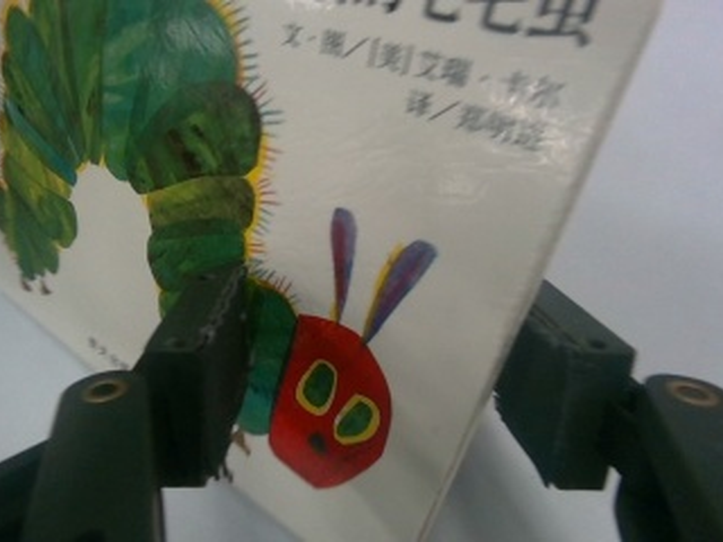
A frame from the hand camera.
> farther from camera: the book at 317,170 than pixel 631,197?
No.
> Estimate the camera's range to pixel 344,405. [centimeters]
Approx. 8.1 centimeters.
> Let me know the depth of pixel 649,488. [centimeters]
Approx. 6.5 centimeters.
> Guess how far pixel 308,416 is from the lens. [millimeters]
Approx. 86 millimeters.
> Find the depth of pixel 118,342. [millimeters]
Approx. 132 millimeters.
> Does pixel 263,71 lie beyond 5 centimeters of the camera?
Yes.
